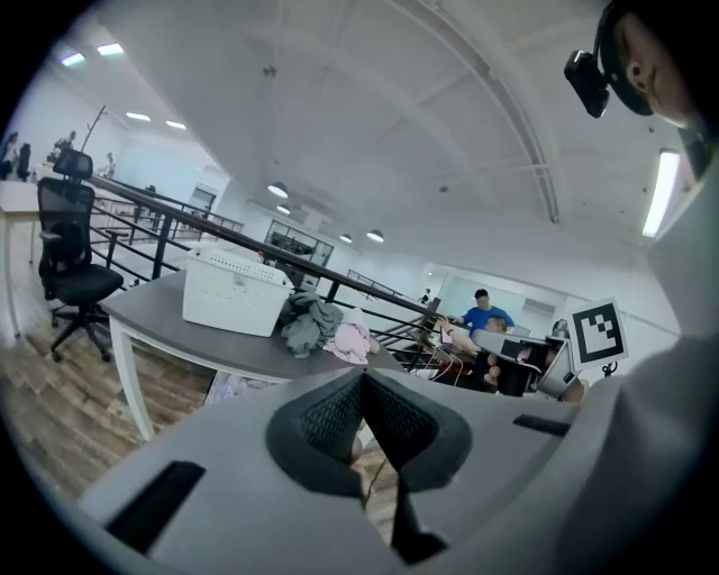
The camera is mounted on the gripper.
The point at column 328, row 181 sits 4.69 m from the camera.
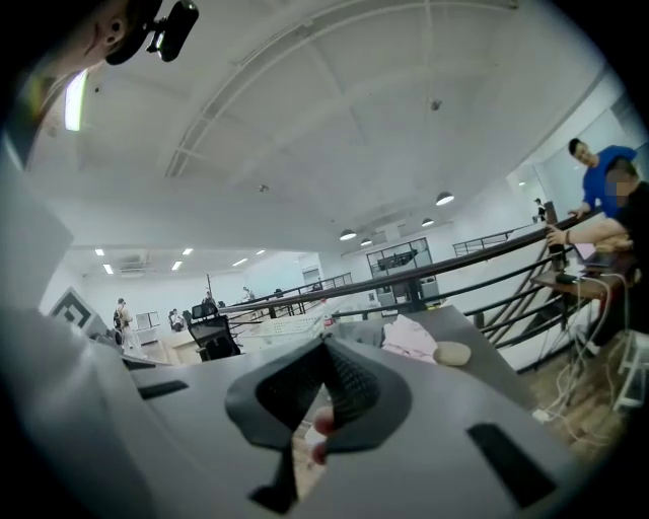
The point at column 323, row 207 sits 4.84 m from the camera.
